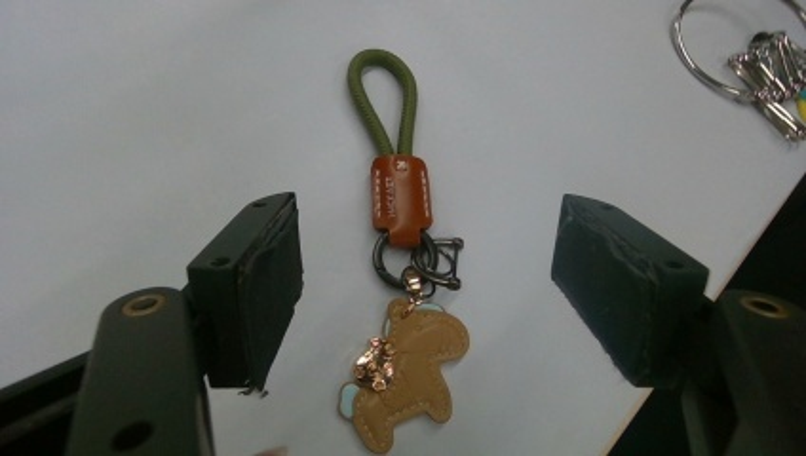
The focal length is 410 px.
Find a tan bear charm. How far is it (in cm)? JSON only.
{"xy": [403, 392], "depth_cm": 15.6}
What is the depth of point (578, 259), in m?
0.098
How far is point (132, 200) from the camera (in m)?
0.164
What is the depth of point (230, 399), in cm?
14.8
